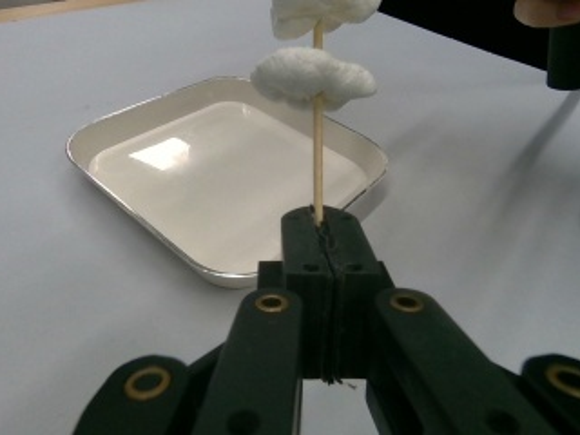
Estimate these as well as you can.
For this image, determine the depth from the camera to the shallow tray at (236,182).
approximately 237 millimeters
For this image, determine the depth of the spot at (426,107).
approximately 350 millimeters
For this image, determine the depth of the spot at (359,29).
approximately 473 millimeters
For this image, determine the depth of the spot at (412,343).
approximately 61 millimeters
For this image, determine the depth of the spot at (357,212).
approximately 236 millimeters
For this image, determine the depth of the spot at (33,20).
approximately 365 millimeters
